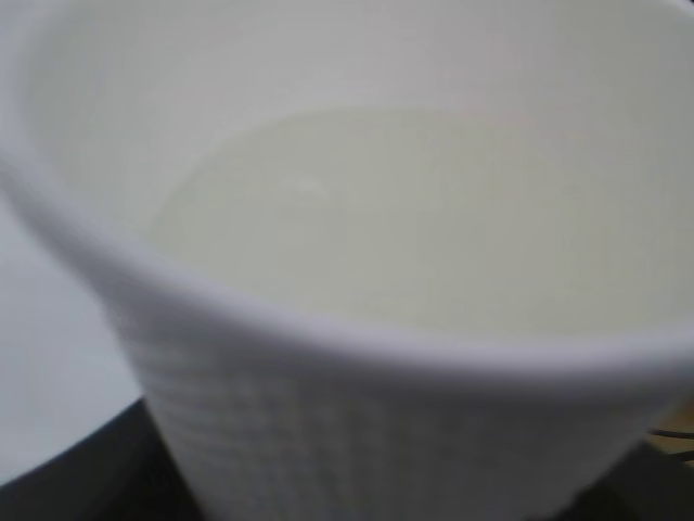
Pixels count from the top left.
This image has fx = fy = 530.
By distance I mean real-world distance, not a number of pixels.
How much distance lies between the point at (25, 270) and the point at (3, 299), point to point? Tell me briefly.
Somewhere around 0.029 m.
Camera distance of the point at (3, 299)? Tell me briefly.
The point at (3, 299) sits about 0.346 m away.
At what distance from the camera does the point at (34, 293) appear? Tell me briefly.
The depth is 0.352 m.
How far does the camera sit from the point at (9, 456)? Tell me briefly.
0.259 m or so.
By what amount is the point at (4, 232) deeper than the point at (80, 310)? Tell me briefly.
It's 0.064 m deeper.
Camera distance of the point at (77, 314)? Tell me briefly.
Somewhere near 0.338 m.
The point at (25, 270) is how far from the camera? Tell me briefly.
0.370 m or so.
